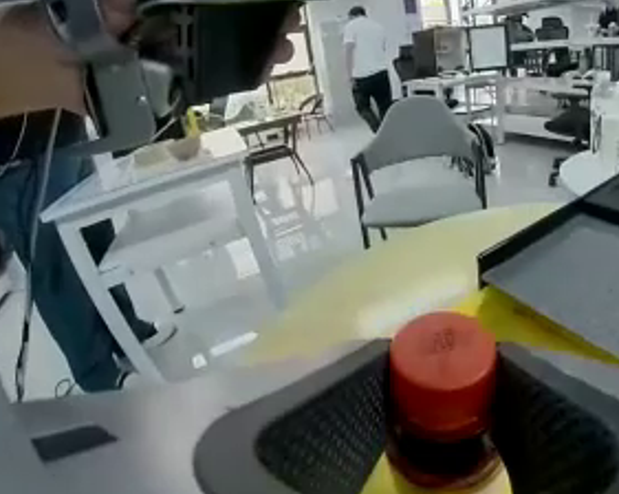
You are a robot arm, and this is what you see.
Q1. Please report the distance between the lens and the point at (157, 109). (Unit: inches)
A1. It's roughly 6.9 inches from the lens.

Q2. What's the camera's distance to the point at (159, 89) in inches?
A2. Approximately 6.8 inches.

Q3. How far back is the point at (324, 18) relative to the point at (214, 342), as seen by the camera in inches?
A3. 133.8 inches behind.

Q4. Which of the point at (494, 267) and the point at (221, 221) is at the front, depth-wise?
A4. The closer one is the point at (494, 267).

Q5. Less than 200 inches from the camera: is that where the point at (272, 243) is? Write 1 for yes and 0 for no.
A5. 1

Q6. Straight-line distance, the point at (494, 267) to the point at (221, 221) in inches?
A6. Straight line: 39.5 inches.

